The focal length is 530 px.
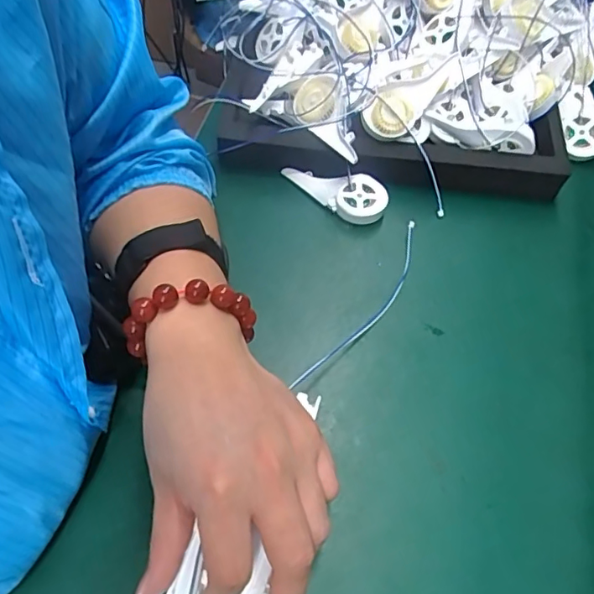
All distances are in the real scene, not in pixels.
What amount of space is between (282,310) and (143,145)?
0.491 feet

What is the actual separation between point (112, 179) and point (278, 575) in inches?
10.17

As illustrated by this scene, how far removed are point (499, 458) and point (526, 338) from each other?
3.83 inches

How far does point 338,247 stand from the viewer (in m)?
0.434

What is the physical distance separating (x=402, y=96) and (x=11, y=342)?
34.5 centimetres

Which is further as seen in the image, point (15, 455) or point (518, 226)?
point (518, 226)

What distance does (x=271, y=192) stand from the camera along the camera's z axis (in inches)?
18.12

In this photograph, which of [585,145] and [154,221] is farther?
[585,145]

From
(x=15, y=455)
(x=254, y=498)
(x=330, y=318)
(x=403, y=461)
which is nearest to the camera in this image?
(x=254, y=498)

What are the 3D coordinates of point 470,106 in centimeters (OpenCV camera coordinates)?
(15.5, -17.1, 47.4)

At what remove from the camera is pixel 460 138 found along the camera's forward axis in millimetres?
457

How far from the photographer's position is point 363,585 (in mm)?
301

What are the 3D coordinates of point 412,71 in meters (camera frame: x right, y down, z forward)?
(0.100, -0.196, 0.461)

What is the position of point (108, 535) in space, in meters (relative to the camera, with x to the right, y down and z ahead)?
(-0.112, 0.142, 0.317)

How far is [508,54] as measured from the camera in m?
0.475

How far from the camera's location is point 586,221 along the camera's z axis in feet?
1.501

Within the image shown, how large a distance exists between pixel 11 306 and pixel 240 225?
0.231 metres

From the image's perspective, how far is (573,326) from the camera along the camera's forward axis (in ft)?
1.329

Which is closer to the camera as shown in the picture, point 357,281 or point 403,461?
point 403,461

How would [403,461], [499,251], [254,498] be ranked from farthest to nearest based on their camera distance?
[499,251]
[403,461]
[254,498]

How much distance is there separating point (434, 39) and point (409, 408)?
1.094ft

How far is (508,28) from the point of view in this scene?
1.528 ft

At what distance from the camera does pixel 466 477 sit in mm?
340
